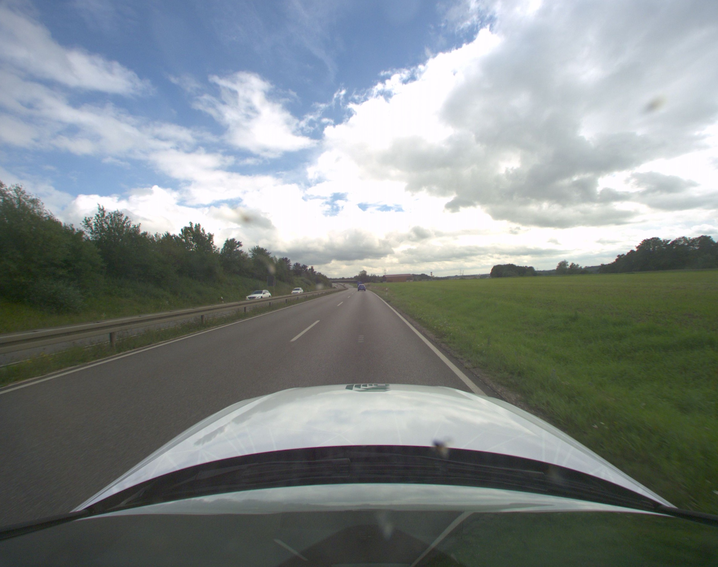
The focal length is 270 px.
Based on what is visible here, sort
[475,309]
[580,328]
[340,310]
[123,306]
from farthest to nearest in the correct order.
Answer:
[123,306], [340,310], [475,309], [580,328]

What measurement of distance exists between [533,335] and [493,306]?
552 cm

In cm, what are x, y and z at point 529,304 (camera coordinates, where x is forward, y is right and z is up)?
(1323, 813, -111)

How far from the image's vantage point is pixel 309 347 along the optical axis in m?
6.44

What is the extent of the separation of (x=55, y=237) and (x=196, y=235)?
72.6 ft

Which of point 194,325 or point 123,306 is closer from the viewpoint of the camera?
point 194,325

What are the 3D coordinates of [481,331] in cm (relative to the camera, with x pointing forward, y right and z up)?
(846, 370, -153)

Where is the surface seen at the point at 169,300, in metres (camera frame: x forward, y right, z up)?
(28.16, -20.36, -1.94)

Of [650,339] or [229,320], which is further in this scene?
[229,320]

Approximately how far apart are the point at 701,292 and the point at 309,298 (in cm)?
2842

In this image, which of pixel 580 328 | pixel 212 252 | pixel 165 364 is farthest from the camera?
pixel 212 252

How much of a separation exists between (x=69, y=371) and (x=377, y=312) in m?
11.1

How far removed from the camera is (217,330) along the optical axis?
32.0 feet

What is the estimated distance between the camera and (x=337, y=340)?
285 inches

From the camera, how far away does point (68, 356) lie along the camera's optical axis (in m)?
6.12

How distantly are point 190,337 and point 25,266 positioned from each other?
58.4ft

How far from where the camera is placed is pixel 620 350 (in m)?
5.68

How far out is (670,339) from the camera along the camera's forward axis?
17.7ft

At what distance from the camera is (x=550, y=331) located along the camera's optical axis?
787 centimetres

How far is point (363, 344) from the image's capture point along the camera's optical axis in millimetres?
6706

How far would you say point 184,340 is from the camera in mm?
7899

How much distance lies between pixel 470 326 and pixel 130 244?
104ft

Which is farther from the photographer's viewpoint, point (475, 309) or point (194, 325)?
point (475, 309)
